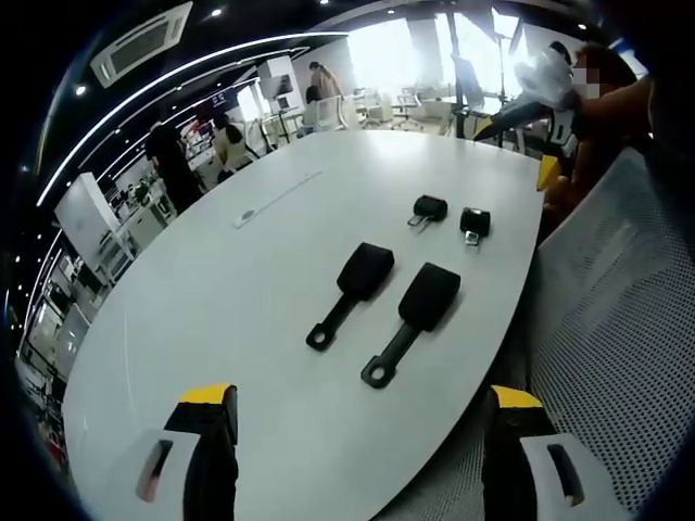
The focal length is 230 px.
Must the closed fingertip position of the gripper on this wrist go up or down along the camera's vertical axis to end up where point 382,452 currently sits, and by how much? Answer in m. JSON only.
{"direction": "down", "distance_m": 0.103}

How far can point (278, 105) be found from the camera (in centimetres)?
271.6

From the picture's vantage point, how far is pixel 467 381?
0.19 metres

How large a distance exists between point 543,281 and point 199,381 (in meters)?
0.47

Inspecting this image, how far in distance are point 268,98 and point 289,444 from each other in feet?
13.11

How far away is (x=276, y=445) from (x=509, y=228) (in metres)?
0.44

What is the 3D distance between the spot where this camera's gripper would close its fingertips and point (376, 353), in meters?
0.12

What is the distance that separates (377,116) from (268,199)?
403.4 centimetres

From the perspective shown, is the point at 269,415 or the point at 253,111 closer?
the point at 269,415

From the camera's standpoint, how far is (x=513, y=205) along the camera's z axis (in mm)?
355

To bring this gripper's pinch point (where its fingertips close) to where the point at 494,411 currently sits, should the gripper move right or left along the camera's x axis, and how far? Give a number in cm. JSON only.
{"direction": "right", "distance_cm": 5.4}

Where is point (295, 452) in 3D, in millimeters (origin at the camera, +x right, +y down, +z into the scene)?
(-62, 175, 173)

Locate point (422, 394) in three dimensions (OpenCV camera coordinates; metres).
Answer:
(0.063, 0.115, 0.196)

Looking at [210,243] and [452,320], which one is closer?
[452,320]

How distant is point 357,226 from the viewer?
37.7 centimetres

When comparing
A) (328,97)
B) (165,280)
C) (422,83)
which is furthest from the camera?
(422,83)

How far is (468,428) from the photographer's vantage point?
0.535 ft

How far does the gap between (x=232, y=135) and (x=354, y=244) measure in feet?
8.15

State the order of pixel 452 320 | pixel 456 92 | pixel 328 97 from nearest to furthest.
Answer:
1. pixel 452 320
2. pixel 456 92
3. pixel 328 97

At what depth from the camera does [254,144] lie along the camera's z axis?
6.154 ft

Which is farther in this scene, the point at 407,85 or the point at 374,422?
the point at 407,85

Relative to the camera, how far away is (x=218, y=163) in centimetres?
202.1

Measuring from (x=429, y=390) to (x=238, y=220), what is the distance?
0.52 metres

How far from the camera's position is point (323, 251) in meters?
0.35

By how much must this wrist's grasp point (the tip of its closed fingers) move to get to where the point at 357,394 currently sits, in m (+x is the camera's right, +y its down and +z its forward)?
(-0.004, 0.059, 0.092)

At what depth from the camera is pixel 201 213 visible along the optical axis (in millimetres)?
599

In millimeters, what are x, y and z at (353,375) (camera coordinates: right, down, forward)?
(-5, 102, 222)
